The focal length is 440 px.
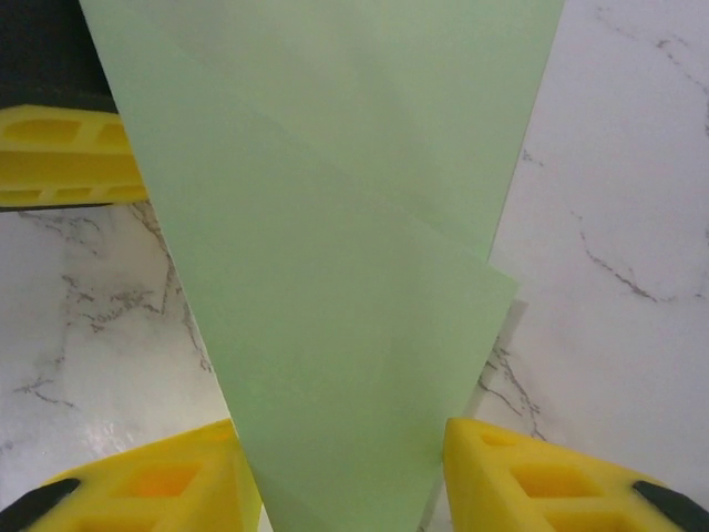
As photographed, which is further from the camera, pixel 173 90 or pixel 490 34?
pixel 490 34

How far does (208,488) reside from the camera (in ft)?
0.20

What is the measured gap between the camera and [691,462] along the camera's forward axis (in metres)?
0.09

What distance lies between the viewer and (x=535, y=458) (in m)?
0.07

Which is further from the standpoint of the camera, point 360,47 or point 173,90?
point 360,47

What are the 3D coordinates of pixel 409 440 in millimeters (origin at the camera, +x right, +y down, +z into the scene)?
(13, 39, 99)

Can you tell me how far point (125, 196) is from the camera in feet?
0.38

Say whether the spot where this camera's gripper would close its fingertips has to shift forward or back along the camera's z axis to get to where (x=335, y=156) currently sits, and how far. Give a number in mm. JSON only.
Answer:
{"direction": "forward", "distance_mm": 26}

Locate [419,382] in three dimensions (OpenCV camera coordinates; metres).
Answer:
(0.015, 0.026, 0.100)

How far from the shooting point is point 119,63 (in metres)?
0.06

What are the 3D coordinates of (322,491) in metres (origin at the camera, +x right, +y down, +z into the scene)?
(-0.007, 0.049, 0.095)

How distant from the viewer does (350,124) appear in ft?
0.40

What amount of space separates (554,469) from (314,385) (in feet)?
0.16

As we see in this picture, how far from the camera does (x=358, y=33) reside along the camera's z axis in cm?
12.6

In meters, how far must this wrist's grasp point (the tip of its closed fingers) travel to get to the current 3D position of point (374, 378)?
0.01

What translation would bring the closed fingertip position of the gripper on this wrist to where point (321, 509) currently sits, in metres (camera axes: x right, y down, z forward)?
(-0.008, 0.017, 0.002)

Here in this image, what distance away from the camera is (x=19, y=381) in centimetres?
11.6

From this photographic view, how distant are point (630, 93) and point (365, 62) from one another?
0.241 ft

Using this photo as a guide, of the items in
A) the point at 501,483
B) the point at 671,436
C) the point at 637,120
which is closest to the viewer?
the point at 501,483

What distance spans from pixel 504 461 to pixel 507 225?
0.06 m

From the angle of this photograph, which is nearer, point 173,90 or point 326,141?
point 173,90

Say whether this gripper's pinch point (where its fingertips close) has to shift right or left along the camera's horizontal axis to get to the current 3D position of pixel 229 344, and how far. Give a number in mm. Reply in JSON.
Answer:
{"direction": "left", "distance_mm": 26}

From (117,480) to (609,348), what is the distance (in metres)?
0.10

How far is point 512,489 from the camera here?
2.43 inches

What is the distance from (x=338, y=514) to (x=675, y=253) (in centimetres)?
10.1

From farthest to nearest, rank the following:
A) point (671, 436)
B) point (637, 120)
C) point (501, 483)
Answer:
1. point (637, 120)
2. point (671, 436)
3. point (501, 483)
